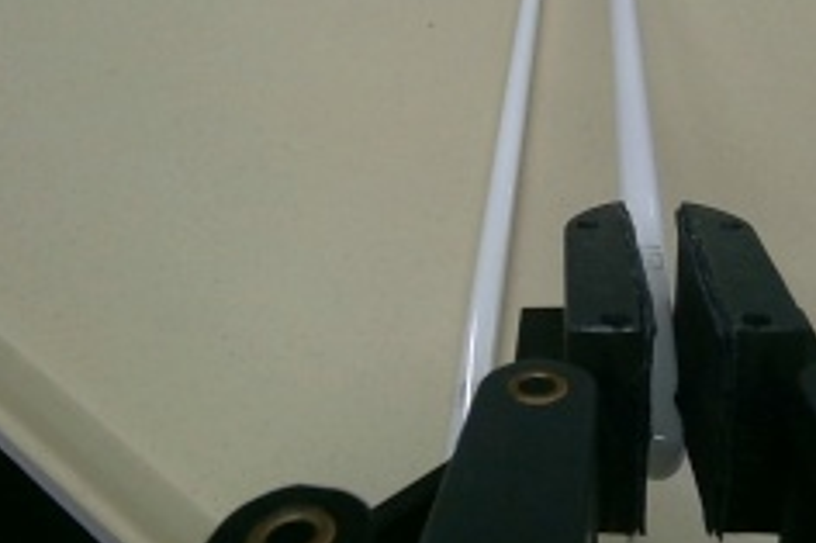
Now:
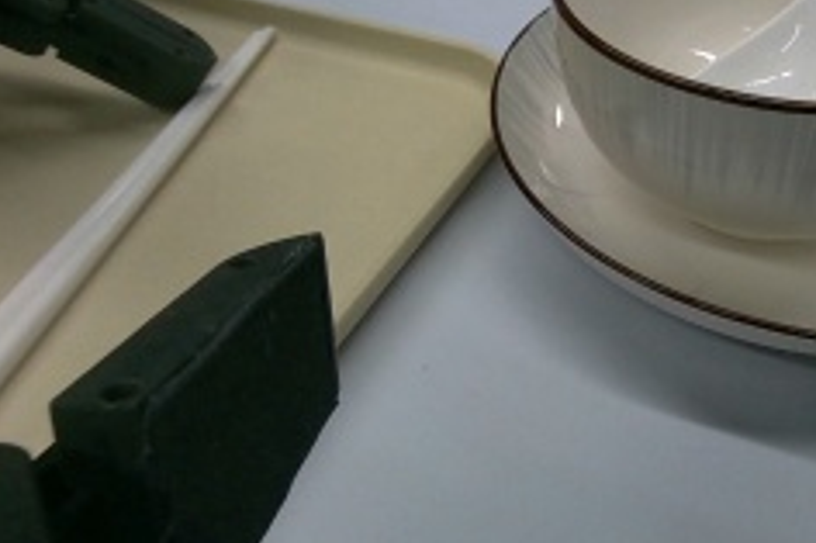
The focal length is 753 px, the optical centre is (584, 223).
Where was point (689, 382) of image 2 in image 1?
out of view
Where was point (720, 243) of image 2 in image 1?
out of view
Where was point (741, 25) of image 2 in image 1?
out of view
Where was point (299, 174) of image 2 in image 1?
out of view
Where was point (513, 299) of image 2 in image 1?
out of view
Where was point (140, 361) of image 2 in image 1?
on the gripper
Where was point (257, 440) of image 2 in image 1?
on the gripper
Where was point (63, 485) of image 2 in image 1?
on the gripper
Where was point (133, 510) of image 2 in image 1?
on the gripper
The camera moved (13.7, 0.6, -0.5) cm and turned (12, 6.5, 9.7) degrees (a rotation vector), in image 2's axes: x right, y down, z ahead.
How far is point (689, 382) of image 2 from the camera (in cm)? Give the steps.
Match in image 1: out of view, so can't triangulate
Estimated depth ≈ 17.5 cm
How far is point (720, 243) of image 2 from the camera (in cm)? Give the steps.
Match in image 1: out of view, so can't triangulate
Estimated depth ≈ 20.5 cm
